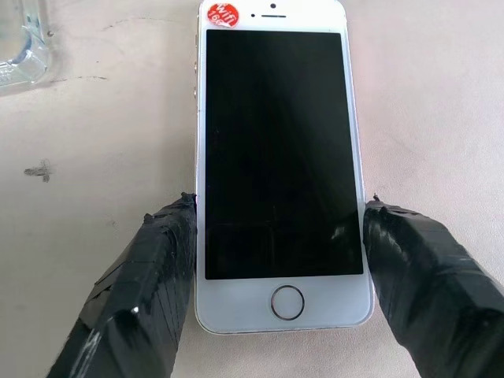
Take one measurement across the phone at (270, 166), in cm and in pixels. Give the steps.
Physical size ≈ 5.3 cm
Endpoints: (196, 166), (361, 166)
Size in pixels = 361 - 196 = 165 px
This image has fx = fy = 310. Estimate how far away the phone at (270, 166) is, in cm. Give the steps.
Distance from the camera = focal length × physical size / size in pixels = 310 × 5.3 / 165 = 10.0 cm
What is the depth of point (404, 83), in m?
0.122
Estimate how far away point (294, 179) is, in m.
0.100
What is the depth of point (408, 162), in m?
0.115
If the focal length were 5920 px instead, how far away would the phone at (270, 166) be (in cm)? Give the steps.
Distance from the camera = focal length × physical size / size in pixels = 5920 × 5.3 / 165 = 190.2 cm
